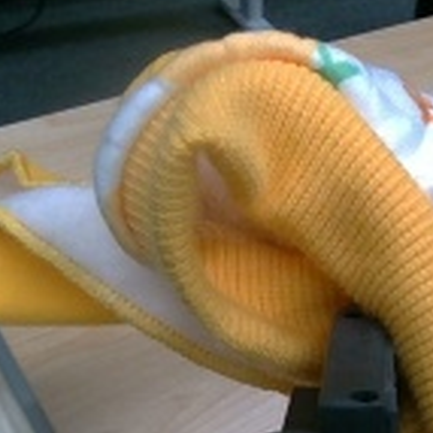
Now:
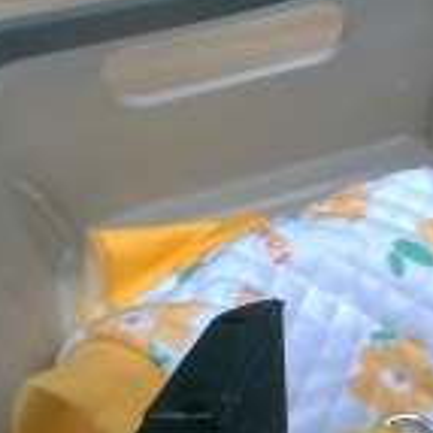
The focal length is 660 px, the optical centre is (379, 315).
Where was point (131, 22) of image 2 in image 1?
out of view
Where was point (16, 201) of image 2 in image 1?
out of view
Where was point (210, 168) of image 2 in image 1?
out of view
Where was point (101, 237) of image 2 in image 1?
out of view
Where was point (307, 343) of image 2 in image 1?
out of view
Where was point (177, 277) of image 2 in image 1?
out of view
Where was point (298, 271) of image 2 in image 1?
out of view
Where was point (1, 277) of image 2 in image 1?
out of view
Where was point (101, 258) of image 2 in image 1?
out of view
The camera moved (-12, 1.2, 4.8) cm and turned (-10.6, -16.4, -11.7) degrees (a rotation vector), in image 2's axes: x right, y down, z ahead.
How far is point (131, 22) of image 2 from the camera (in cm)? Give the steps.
Match in image 1: out of view, so can't triangulate
Depth by eye ≈ 19.7 cm
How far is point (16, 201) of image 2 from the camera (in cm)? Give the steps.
Match in image 1: out of view, so can't triangulate
Depth by eye ≈ 22.1 cm
